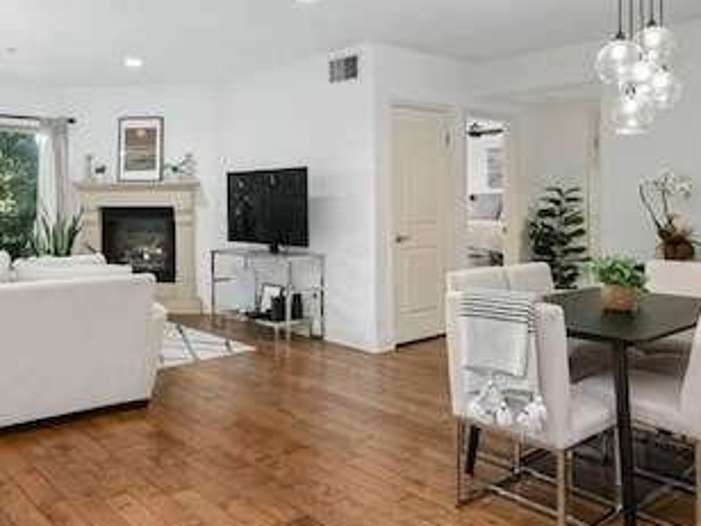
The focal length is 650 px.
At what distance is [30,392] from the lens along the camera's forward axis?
3.24m

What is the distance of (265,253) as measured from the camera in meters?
5.88

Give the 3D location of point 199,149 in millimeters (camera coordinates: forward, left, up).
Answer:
(6817, 1660, 1240)

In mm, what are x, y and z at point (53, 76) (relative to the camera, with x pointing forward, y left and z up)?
(5933, 2955, 1862)

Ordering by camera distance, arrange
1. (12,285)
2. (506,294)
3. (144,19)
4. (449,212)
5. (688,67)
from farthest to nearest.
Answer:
1. (449,212)
2. (688,67)
3. (144,19)
4. (12,285)
5. (506,294)

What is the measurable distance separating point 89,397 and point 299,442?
3.94 feet

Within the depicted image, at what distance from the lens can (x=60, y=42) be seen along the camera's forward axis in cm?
465

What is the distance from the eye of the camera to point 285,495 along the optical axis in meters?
2.80

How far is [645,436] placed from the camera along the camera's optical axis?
3795mm

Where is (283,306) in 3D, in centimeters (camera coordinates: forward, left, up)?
(583, 63, -38)

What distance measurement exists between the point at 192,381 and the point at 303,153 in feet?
7.91

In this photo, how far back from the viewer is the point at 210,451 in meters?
3.19

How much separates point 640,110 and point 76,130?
215 inches

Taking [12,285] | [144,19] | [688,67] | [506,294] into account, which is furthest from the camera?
[688,67]

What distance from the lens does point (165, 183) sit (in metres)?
6.66

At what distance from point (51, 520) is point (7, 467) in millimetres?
598

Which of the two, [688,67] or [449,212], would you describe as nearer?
[688,67]

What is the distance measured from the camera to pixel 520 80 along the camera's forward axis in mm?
5929

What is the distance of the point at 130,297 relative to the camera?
3.51m

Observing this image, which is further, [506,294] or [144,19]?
[144,19]

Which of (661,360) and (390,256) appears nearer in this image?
(661,360)

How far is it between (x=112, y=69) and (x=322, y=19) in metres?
2.46

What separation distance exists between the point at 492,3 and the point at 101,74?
373 cm
